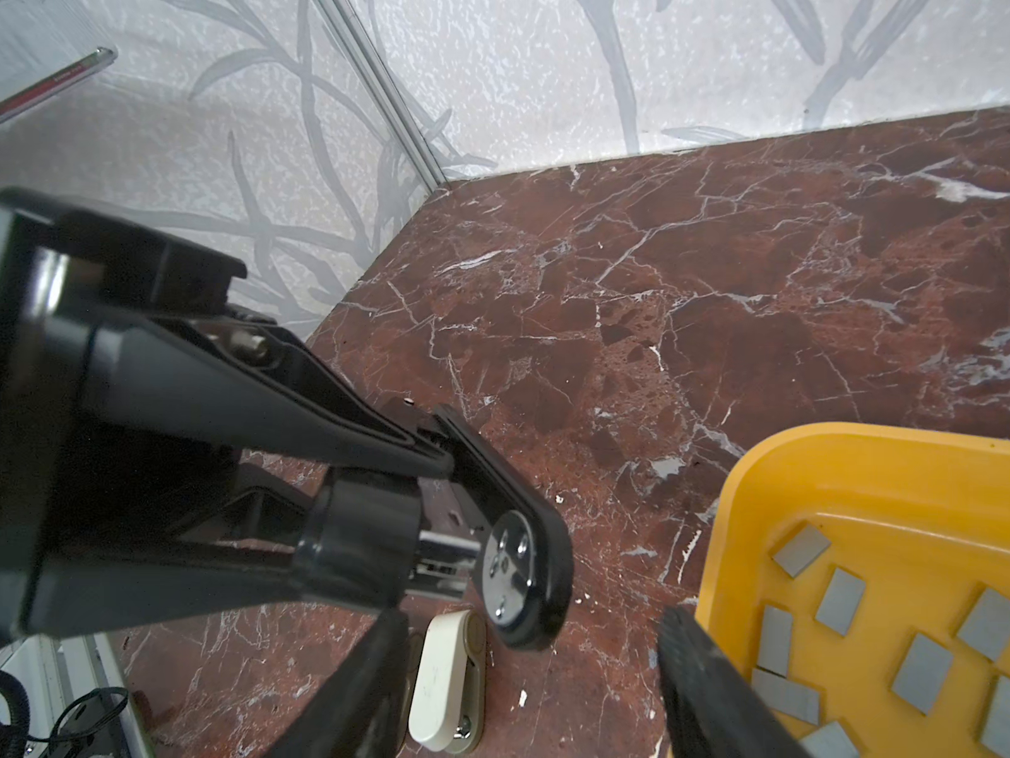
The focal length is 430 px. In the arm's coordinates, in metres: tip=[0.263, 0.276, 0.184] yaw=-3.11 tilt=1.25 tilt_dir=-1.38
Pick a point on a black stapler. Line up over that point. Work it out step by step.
Black stapler: at (529, 577)
Spot straight below the gripper: (549, 642)
Offset right in the picture ≈ -0.003 m
Offset up in the picture ≈ 0.013 m
Picture right, in the arm's axes = (cos(yaw), sin(yaw)) = (cos(-3.11), sin(-3.11)) = (-1.000, -0.032)
Picture up, in the arm's axes = (-sin(yaw), cos(yaw)) = (0.032, -1.000)
Move = offset right · picture right + offset up · picture up = -0.003 · (-1.000, -0.032) + 0.013 · (0.032, -1.000) = (0.003, -0.013) m
Target = tip + move = (0.263, 0.276) + (0.003, -0.013) = (0.266, 0.263) m
Length of the move = √(0.003² + (-0.013)²) = 0.013 m
Already lined up (within 0.02 m)? 0.013 < 0.02, so yes
